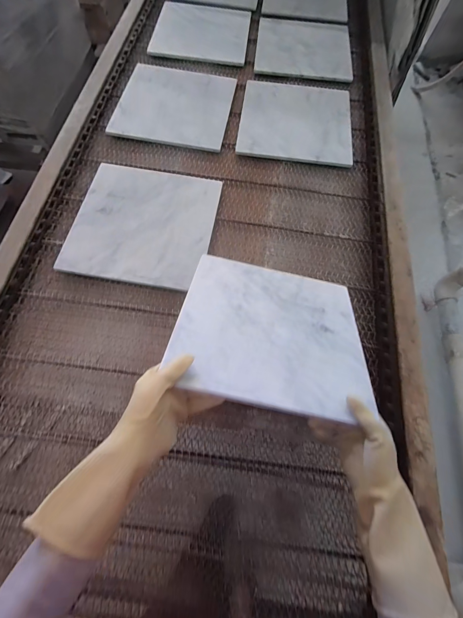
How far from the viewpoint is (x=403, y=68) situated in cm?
82.4

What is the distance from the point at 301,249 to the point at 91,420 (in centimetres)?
53.9

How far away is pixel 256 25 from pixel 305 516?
1.381m

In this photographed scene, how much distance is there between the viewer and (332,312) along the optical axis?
542 millimetres

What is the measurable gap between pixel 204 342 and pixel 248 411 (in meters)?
0.180

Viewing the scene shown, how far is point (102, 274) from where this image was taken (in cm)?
60.9

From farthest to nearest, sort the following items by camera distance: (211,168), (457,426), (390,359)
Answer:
(457,426) > (211,168) > (390,359)

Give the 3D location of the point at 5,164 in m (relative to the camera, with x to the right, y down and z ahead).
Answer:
(-1.119, -0.716, 1.471)

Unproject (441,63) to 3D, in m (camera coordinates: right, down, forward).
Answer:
(1.404, -1.640, 1.986)

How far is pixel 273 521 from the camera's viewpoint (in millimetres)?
467

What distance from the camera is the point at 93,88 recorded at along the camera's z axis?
84.1 centimetres

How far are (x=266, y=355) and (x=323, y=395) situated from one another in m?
0.096

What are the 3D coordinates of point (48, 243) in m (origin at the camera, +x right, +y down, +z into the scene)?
(-0.396, -0.142, 0.643)

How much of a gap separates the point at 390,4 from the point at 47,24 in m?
1.518

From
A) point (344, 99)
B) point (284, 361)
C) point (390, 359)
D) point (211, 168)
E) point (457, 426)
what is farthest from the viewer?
point (457, 426)

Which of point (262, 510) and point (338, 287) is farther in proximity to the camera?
point (338, 287)

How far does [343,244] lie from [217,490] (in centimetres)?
55.8

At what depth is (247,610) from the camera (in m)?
0.434

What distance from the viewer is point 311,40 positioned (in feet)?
3.149

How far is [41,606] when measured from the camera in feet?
0.906

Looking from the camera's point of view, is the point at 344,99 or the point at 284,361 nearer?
the point at 284,361

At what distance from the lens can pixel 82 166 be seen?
734mm
